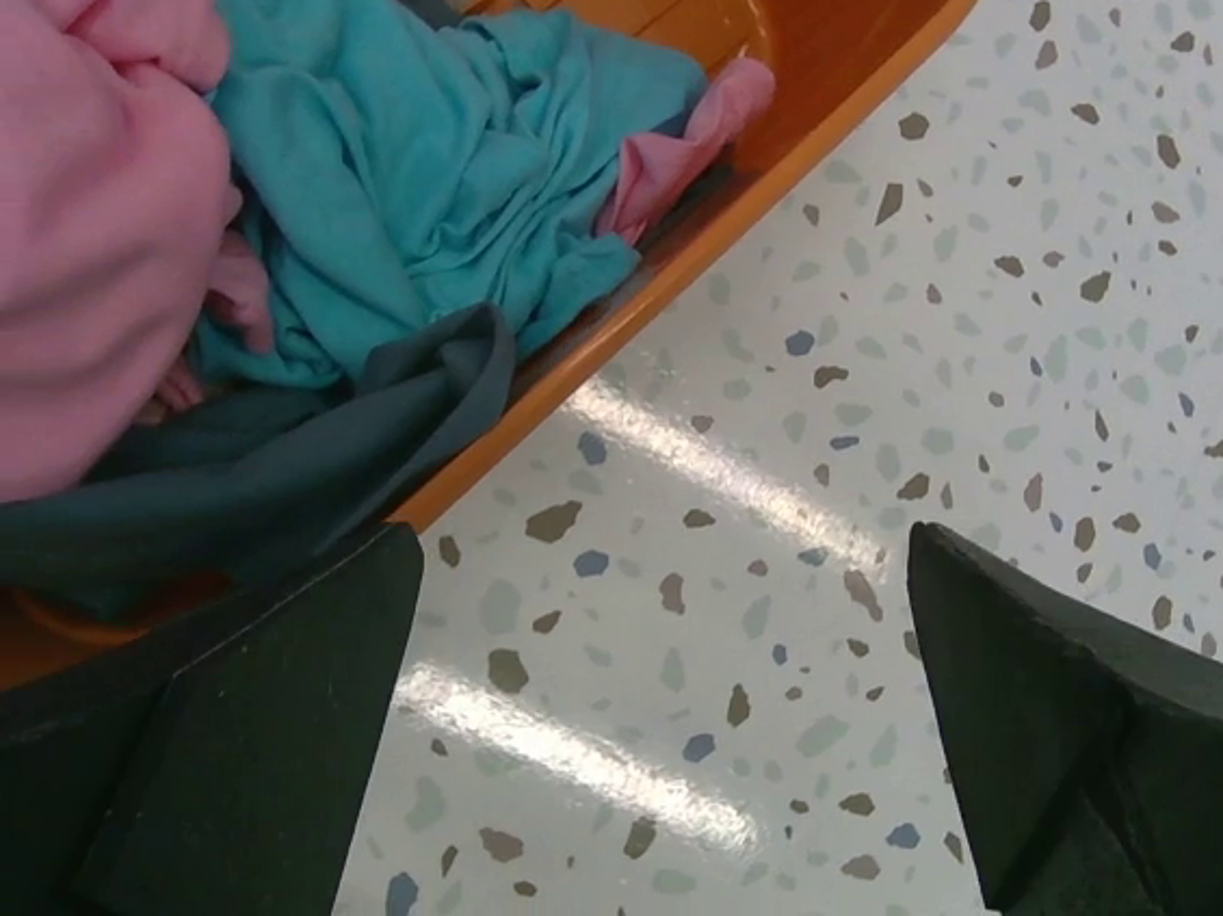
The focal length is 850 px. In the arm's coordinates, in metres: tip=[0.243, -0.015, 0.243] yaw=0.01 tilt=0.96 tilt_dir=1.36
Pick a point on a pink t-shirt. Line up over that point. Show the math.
Pink t-shirt: pixel (98, 180)
Going straight down, the gripper lands at: (522, 502)
Error right in the picture ~ -0.105 m
Error up in the picture ~ 0.072 m
Picture right, in the arm's axes = (cos(yaw), sin(yaw)) = (cos(0.01), sin(0.01)) = (1.000, 0.010)
Picture up, in the arm's axes = (-sin(yaw), cos(yaw)) = (-0.010, 1.000)
Move = error right * picture right + error up * picture up = -0.105 * (1.000, 0.010) + 0.072 * (-0.010, 1.000) = (-0.106, 0.071) m
Target = tip + move = (0.243, -0.015) + (-0.106, 0.071) = (0.137, 0.056) m
Distance to move = sqrt((-0.106)**2 + 0.071**2) = 0.128 m
Lined up already (within 0.02 m)? 0.128 >= 0.02, so no
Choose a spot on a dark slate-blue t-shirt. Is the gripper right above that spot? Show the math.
Dark slate-blue t-shirt: pixel (260, 473)
Going straight down, the gripper lands at: (522, 502)
Error right in the picture ~ -0.076 m
Error up in the picture ~ 0.013 m
Picture right, in the arm's axes = (cos(yaw), sin(yaw)) = (cos(0.01), sin(0.01)) = (1.000, 0.010)
Picture up, in the arm's axes = (-sin(yaw), cos(yaw)) = (-0.010, 1.000)
Move = error right * picture right + error up * picture up = -0.076 * (1.000, 0.010) + 0.013 * (-0.010, 1.000) = (-0.076, 0.012) m
Target = tip + move = (0.243, -0.015) + (-0.076, 0.012) = (0.167, -0.003) m
Distance to move = sqrt((-0.076)**2 + 0.012**2) = 0.077 m
Lined up (within 0.02 m)? 0.077 >= 0.02, so no
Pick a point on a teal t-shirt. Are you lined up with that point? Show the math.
Teal t-shirt: pixel (434, 159)
Going straight down, the gripper lands at: (522, 502)
Error right in the picture ~ -0.040 m
Error up in the picture ~ 0.107 m
Picture right, in the arm's axes = (cos(yaw), sin(yaw)) = (cos(0.01), sin(0.01)) = (1.000, 0.010)
Picture up, in the arm's axes = (-sin(yaw), cos(yaw)) = (-0.010, 1.000)
Move = error right * picture right + error up * picture up = -0.040 * (1.000, 0.010) + 0.107 * (-0.010, 1.000) = (-0.041, 0.107) m
Target = tip + move = (0.243, -0.015) + (-0.041, 0.107) = (0.202, 0.092) m
Distance to move = sqrt((-0.041)**2 + 0.107**2) = 0.115 m
Lined up (within 0.02 m)? 0.115 >= 0.02, so no
